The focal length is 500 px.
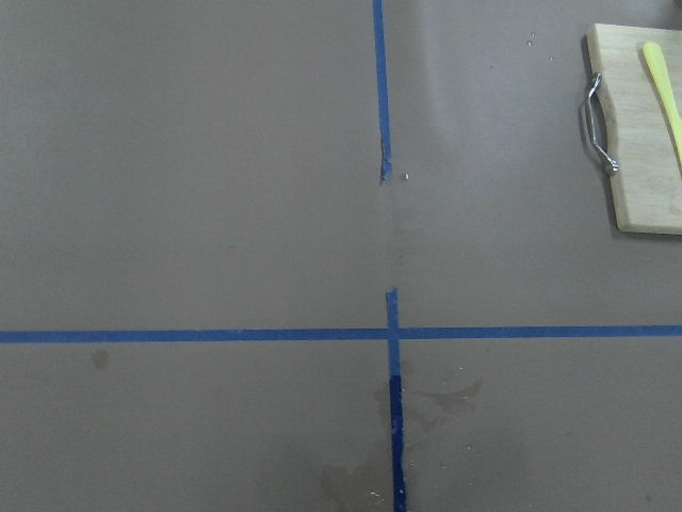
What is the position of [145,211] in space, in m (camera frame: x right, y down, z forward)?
(-0.177, -0.042, 0.446)

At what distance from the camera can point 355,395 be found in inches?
16.39

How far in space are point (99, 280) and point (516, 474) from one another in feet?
1.269

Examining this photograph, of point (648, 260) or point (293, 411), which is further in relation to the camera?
point (648, 260)

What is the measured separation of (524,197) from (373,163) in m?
0.153

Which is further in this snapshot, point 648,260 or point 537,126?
point 537,126

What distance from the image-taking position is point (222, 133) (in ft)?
1.563

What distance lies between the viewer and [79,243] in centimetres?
43.2

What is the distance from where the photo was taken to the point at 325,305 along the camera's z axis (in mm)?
437

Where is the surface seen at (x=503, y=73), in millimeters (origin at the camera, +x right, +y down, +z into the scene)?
(173, -198, 529)

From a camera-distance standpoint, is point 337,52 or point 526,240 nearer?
point 526,240

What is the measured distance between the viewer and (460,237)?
468 millimetres

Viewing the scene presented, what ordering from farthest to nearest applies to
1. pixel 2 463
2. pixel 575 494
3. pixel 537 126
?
pixel 537 126 > pixel 575 494 > pixel 2 463

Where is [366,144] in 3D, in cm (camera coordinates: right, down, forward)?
(2.4, -11.2, 48.8)

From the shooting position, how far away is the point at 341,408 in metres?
0.412

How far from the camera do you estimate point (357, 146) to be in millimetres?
486

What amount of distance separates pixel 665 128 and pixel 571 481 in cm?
36.1

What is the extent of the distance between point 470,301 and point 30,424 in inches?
14.87

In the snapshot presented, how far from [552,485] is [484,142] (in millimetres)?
321

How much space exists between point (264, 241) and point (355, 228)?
84 mm

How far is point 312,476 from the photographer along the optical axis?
0.395 m

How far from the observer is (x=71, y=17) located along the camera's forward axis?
49.8 cm

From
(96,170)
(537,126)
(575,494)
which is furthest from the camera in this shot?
(537,126)
